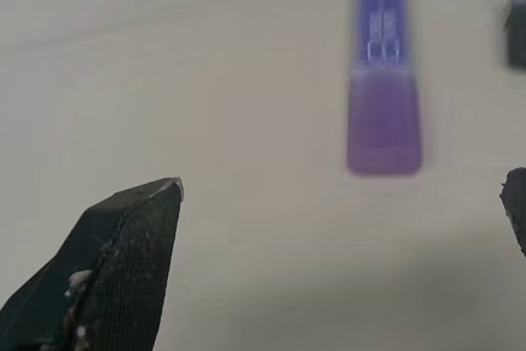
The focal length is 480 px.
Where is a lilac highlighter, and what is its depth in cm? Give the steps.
Location: (385, 128)
Opposite edges: (352, 67), (412, 67)
Size in the image = 412 − 352 = 60 px
Physical size ≈ 2.3 cm
Depth = focal length × physical size ÷ size in the image = 480 × 2.3 ÷ 60 = 18.4 cm
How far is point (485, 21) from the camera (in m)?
0.215
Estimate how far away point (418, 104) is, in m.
0.193
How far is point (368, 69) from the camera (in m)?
0.187
